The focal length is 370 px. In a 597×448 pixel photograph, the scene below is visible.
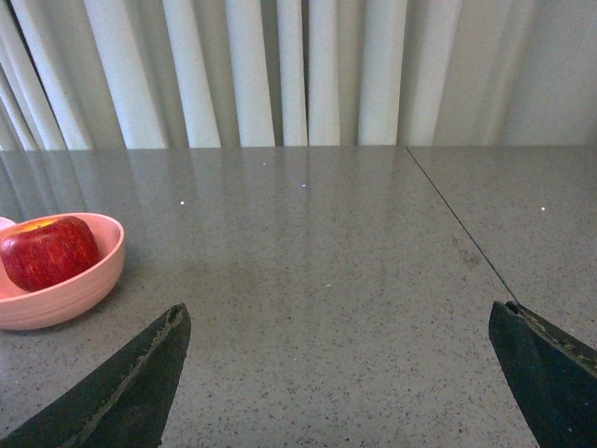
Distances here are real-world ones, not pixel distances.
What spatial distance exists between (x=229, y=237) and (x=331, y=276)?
0.456 ft

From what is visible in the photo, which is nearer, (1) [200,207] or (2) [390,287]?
(2) [390,287]

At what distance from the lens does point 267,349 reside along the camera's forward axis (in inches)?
11.68

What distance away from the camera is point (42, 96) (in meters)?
0.67

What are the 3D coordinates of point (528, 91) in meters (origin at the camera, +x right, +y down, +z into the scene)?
(0.435, -0.259, 0.697)

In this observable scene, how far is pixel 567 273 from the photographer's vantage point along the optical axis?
1.243 ft

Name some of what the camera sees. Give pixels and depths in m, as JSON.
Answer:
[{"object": "bowl", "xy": [64, 289], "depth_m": 0.280}]

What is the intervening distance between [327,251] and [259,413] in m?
0.20

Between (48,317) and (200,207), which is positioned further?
(200,207)

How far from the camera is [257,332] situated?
1.026 ft

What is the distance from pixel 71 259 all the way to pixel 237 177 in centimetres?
32.2

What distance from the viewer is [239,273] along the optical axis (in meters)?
0.38

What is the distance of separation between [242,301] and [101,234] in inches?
6.24

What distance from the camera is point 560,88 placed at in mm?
689

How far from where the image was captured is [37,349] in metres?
0.30

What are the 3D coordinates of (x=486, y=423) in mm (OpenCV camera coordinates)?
(123, 128, 241)

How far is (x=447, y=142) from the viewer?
746mm

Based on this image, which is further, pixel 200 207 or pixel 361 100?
pixel 361 100
